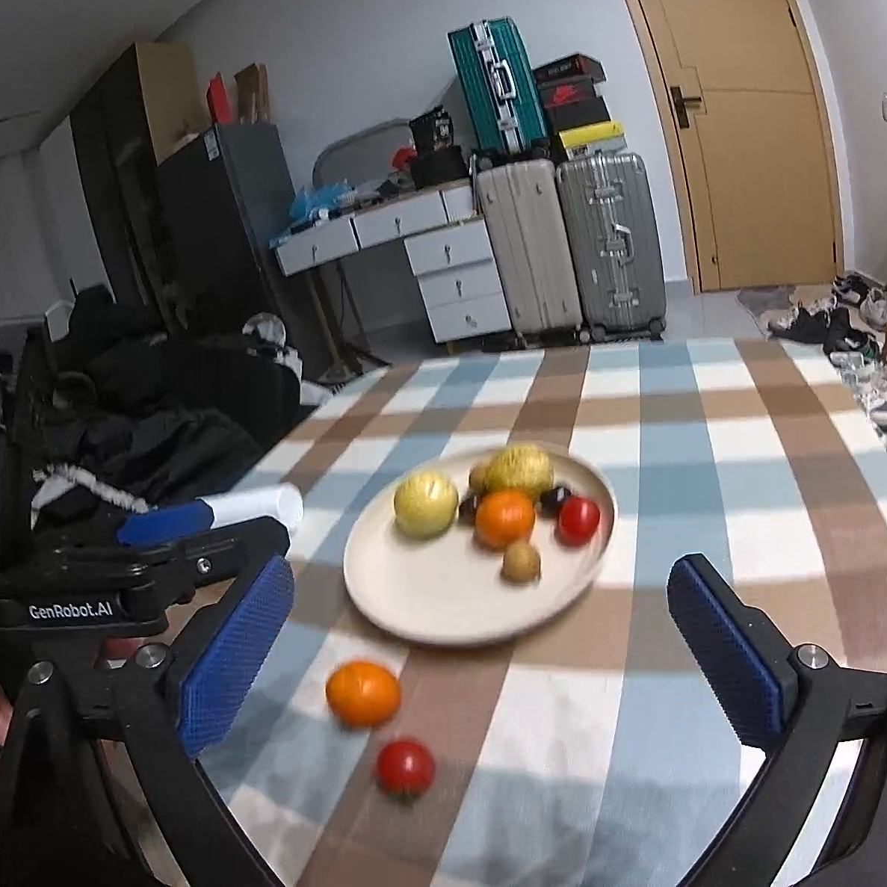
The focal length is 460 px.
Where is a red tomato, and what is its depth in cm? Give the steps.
Pixel: (578, 524)
Edge pixels: (570, 545), (585, 498)
Apparent size = √((585 − 570)² + (545 − 498)²) = 49 px
Actual size ≈ 3.4 cm
Depth = focal length × actual size / apparent size = 460 × 3.4 / 49 = 31.9 cm
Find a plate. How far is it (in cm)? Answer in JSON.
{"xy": [428, 592], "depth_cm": 30.4}
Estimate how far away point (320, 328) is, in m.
2.277
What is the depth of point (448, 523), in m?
0.343
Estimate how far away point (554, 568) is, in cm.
29.5
